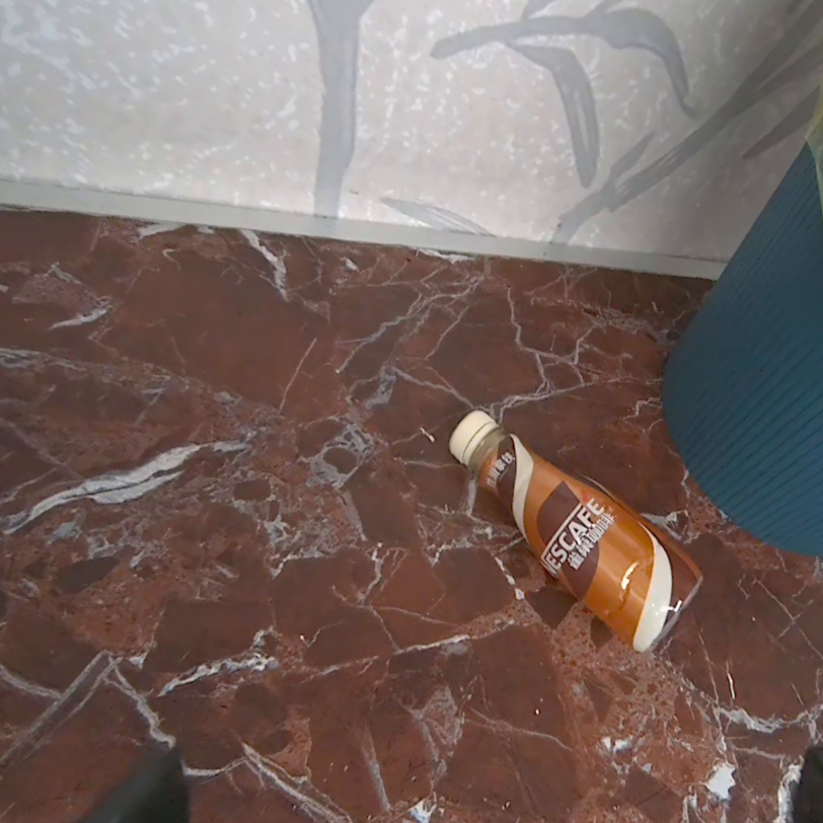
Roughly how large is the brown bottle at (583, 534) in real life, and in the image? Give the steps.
Actual size ≈ 16.6 cm
Edges: (457, 425), (679, 616)
Size in pixels = √((679 − 457)² + (616 − 425)²) = 293 px
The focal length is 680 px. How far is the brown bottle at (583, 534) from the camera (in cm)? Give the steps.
Depth = focal length × actual size / size in pixels = 680 × 16.6 / 293 = 38.5 cm
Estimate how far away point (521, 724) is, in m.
0.372
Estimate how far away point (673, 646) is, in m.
0.423
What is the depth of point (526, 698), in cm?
38.0
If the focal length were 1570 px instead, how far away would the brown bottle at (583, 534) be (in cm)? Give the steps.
Depth = focal length × actual size / size in pixels = 1570 × 16.6 / 293 = 88.9 cm
